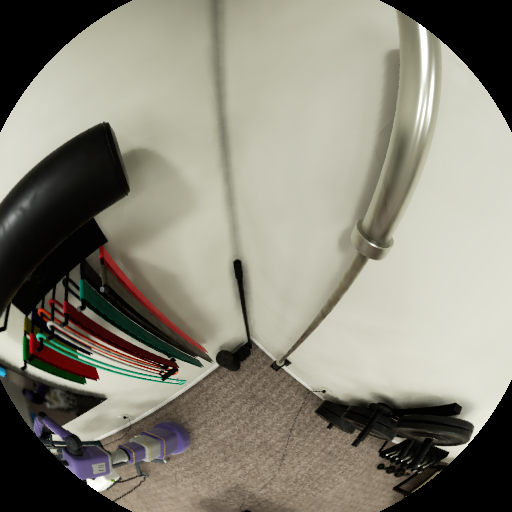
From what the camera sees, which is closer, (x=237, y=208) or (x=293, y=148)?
(x=293, y=148)

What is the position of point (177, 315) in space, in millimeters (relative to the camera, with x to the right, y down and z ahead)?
(-373, 282, 721)

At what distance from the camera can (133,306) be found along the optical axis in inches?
12.31

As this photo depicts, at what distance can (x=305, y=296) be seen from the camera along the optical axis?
0.577 meters

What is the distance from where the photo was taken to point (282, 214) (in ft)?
1.464

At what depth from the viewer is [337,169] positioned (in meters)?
0.265

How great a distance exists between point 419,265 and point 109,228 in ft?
2.320

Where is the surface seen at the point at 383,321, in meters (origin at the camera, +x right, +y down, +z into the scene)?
(0.345, 0.177, 0.350)

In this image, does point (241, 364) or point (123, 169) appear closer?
point (123, 169)

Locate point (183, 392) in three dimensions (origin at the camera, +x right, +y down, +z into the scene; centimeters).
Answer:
(-83.7, 157.6, 141.0)

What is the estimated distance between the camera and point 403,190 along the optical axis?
0.428ft

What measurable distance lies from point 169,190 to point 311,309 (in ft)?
2.015

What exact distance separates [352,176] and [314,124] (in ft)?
0.393

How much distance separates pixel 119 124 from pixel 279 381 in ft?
7.300

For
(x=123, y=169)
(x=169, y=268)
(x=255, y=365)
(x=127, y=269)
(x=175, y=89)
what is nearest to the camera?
(x=123, y=169)

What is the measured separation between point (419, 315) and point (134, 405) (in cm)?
199.1

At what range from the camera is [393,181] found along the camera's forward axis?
134 mm

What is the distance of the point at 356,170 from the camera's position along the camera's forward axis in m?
0.238

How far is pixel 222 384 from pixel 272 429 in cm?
77.9

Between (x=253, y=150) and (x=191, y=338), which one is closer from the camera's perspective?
(x=253, y=150)

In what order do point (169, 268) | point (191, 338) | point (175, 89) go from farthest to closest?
point (191, 338) > point (169, 268) > point (175, 89)

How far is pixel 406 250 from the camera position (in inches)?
9.19

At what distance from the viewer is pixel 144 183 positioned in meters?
0.346
